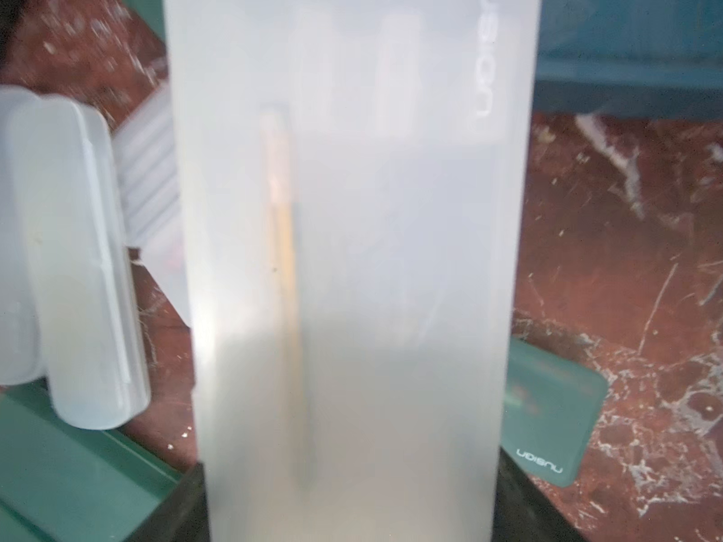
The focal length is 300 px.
The z-distance from the camera to the point at (620, 72) is 14.3 centimetres.
The depth at the point at (575, 237) is 21.3 centimetres.
The point at (29, 299) lies at roughly 23.4 centimetres from the camera.
A straight line from the point at (620, 72) to the point at (174, 296) would be 28.6 centimetres long.
The camera sees the point at (0, 97) at a depth of 23.6 centimetres.
Between the point at (618, 371) and the point at (118, 52), the one lying at greater depth is the point at (118, 52).
Measured in 3D, the distance from the point at (0, 97) to the point at (29, 299) is 15.5 centimetres.
